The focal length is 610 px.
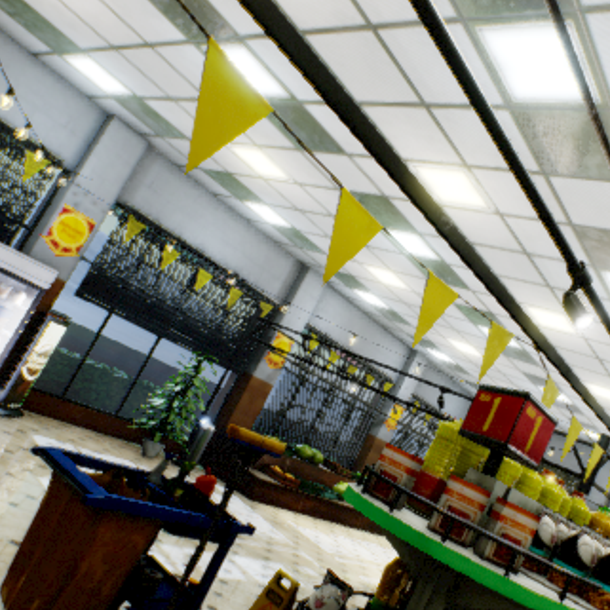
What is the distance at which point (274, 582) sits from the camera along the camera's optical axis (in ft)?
17.2

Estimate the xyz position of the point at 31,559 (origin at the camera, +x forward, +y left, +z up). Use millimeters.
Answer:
(3678, 1509, -1462)

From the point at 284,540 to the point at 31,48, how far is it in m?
8.36

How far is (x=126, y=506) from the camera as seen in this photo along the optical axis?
346 centimetres

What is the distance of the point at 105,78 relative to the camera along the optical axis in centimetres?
951

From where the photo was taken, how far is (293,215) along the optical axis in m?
11.0

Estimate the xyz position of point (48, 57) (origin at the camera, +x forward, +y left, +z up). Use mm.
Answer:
(9970, 3586, 3540)

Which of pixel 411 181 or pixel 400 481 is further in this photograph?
pixel 400 481

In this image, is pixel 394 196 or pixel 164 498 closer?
pixel 164 498

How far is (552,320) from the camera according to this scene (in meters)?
9.01

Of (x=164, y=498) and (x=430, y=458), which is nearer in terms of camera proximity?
(x=430, y=458)

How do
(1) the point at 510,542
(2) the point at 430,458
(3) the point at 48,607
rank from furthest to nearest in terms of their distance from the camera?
1. (3) the point at 48,607
2. (2) the point at 430,458
3. (1) the point at 510,542

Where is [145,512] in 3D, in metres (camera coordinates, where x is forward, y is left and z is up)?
(3.54, 0.86, -1.18)

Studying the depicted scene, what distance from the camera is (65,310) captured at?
4073 cm

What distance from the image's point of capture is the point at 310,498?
1330 cm

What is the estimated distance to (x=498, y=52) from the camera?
14.3ft

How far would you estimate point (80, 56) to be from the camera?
9.17 m

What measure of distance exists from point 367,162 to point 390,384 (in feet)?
34.7

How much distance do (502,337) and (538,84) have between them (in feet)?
8.75

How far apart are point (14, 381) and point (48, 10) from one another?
520cm

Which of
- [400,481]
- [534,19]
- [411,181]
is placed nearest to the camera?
[411,181]

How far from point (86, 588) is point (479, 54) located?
14.3 ft

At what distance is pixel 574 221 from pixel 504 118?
156 centimetres
